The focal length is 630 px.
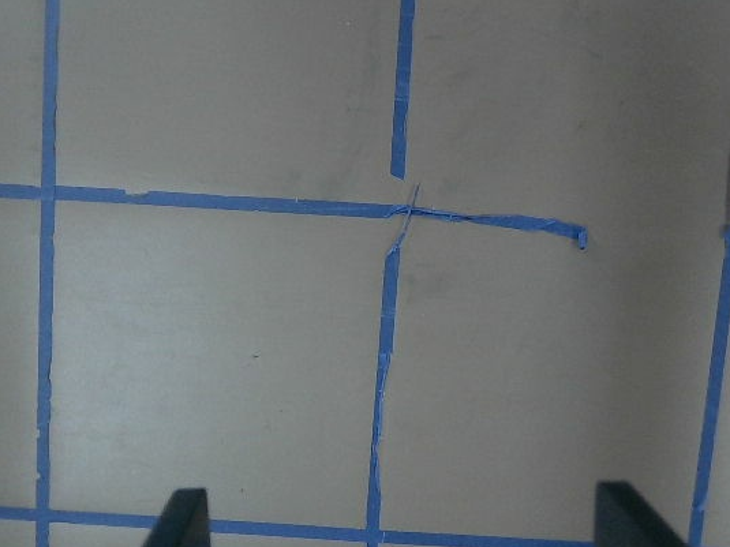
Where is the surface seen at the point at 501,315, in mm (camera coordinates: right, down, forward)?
(96, 30, 450)

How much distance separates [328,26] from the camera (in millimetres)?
428

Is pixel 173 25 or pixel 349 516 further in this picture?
pixel 349 516

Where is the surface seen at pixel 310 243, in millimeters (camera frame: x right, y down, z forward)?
(-38, -21, 444)

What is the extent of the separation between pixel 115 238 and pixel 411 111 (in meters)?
0.225

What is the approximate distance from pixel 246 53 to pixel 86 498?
1.118 ft

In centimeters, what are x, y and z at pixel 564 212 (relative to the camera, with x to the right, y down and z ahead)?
(13.8, -4.3, 44.3)

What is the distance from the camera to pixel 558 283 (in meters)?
0.448

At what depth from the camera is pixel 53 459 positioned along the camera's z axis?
0.458 meters

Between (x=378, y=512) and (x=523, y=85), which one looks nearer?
(x=523, y=85)

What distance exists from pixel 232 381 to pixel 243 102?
196 mm

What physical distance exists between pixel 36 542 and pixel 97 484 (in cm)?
6.6

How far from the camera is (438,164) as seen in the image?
43.9cm

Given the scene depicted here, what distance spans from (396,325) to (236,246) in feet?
0.412

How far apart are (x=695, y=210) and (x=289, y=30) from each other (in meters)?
0.305

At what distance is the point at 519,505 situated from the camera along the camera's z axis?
1.528ft

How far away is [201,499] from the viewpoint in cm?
14.0

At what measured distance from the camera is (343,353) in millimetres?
452

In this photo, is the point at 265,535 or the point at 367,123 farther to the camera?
the point at 265,535

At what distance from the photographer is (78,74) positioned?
42.9 centimetres

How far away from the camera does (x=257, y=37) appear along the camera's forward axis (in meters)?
0.428
